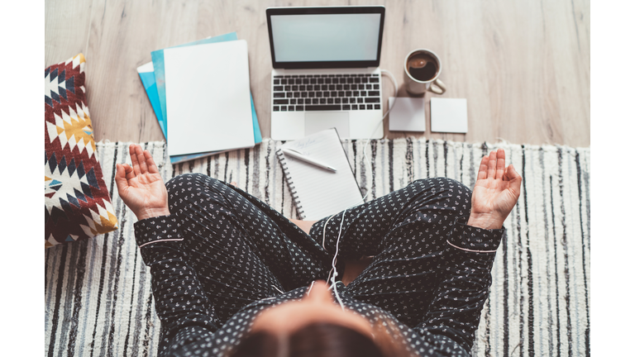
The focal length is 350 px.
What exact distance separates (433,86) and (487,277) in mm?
545

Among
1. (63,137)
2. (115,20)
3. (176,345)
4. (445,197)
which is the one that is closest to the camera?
(176,345)

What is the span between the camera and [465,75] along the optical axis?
3.56 ft

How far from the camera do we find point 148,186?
0.78 meters

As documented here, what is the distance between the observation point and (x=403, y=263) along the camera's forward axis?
74cm

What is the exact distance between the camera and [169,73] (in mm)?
1062

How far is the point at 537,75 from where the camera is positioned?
1.10 m

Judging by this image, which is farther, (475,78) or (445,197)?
(475,78)

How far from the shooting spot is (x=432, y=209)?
77 cm

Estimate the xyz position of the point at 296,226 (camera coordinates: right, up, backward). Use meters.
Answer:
(-0.05, -0.12, -0.84)

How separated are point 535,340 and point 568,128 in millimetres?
649

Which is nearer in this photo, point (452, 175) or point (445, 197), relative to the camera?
point (445, 197)

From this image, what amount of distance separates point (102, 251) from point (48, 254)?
0.16m

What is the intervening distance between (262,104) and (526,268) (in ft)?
3.08

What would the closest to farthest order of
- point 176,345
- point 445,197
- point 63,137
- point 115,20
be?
point 176,345
point 445,197
point 63,137
point 115,20

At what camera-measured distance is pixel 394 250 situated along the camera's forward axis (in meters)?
0.76

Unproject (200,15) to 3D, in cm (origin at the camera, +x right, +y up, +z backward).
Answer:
(-38, 52, -111)

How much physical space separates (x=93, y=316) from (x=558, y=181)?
1450 mm

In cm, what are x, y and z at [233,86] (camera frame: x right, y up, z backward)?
(-26, 28, -106)

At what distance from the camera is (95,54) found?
3.63 ft

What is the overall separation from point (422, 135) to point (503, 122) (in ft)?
0.85

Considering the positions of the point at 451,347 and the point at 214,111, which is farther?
the point at 214,111

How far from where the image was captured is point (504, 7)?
43.9 inches
